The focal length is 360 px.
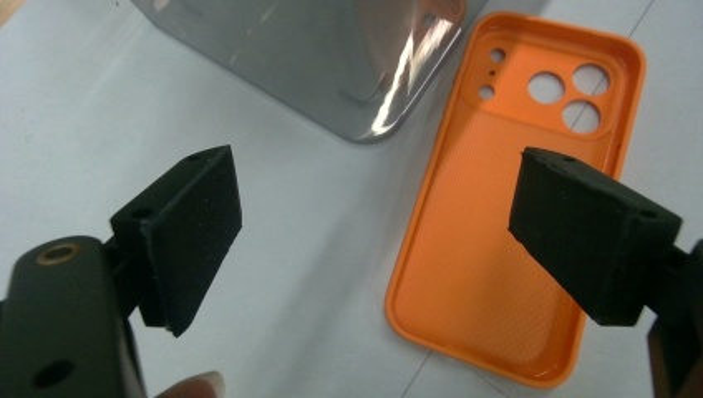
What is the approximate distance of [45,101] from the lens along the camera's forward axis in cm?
19.7

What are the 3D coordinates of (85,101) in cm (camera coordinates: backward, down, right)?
(-19.5, -5.3, -14.5)

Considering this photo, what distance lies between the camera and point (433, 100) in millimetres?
173

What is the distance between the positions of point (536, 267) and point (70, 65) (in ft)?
0.864

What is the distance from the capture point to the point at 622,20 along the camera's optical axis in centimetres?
17.3

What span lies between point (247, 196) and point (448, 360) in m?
0.115

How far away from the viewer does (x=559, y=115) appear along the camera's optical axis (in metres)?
0.164

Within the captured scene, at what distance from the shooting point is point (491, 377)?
5.66 inches

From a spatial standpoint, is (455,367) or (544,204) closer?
(544,204)

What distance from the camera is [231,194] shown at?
0.099 meters

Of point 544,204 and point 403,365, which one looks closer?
point 544,204

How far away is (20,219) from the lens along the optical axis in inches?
7.17

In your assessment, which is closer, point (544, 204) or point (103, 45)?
point (544, 204)

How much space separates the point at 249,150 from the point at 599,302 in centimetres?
15.2

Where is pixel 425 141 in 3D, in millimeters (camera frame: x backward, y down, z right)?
(-169, -27, 35)

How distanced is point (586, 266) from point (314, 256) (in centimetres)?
10.9

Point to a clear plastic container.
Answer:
(330,58)

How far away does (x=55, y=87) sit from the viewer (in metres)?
0.199
